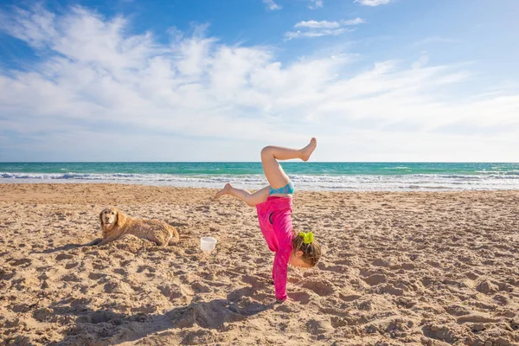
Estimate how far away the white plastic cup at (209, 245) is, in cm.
527.0
